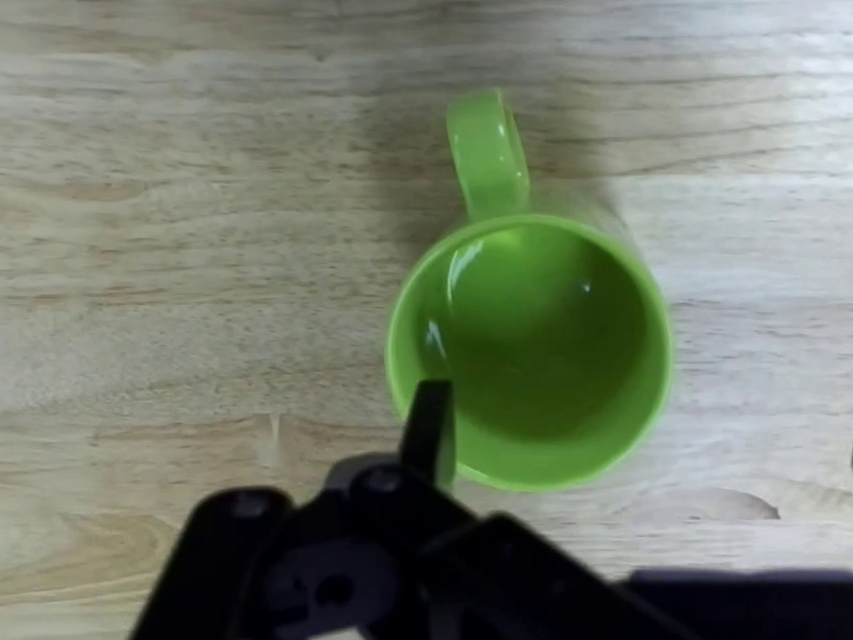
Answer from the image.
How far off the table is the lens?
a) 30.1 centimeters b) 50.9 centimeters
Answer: a
